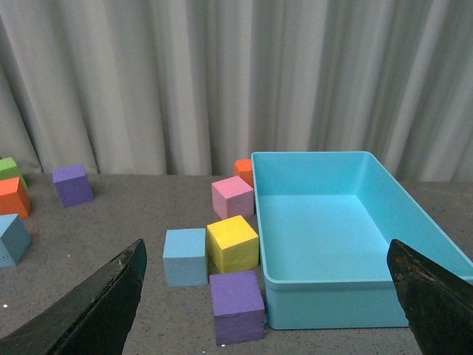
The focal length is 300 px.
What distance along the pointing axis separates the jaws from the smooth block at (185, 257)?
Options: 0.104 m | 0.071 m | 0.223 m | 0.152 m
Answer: 0.223 m
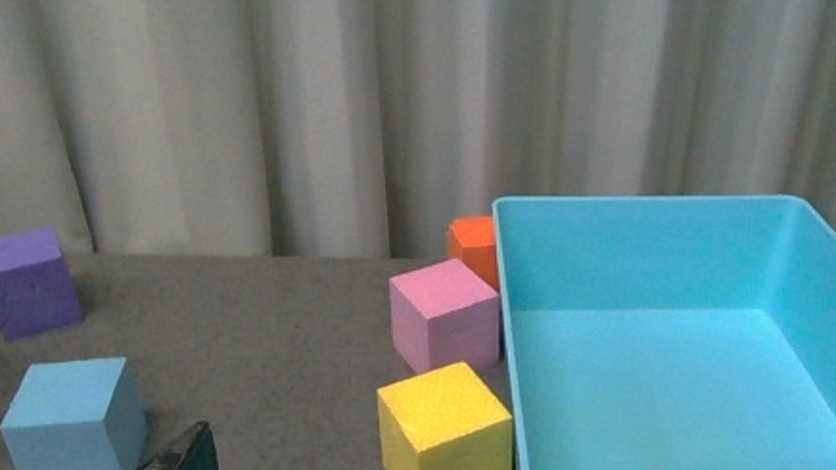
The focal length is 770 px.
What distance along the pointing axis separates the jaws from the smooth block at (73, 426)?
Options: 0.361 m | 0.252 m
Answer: 0.252 m
